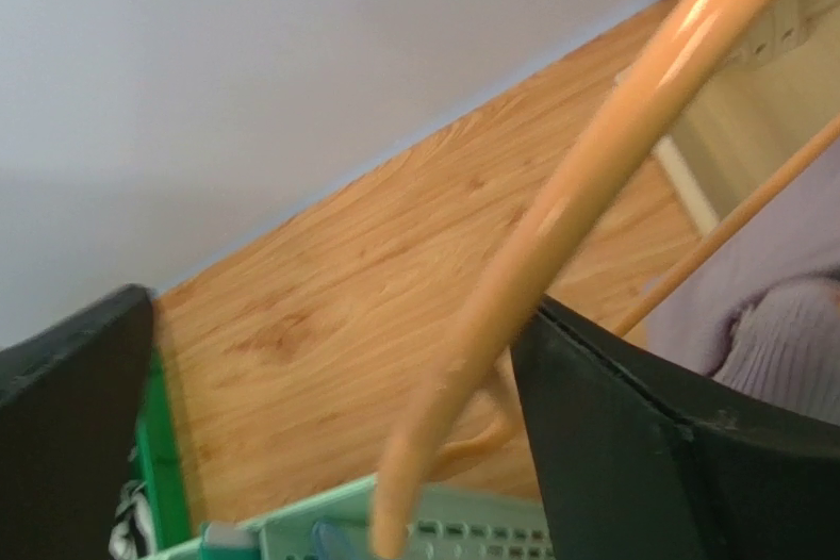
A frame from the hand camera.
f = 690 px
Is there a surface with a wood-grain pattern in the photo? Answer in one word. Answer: Yes
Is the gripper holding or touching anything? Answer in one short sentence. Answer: It seems to have a glossy orange-tan, tube-like object between its dark jaws, though it's not clear whether they are gripping it.
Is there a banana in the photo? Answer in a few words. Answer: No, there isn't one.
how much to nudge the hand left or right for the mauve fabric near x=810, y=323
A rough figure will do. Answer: right 4 inches
